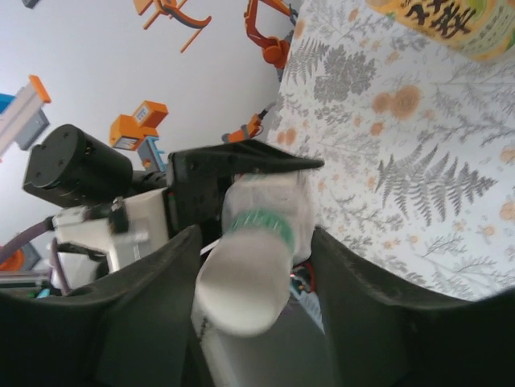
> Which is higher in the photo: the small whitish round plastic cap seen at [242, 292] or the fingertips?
the fingertips
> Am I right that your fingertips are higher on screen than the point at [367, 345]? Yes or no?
yes
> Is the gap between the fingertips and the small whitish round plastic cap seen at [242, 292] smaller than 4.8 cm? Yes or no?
yes
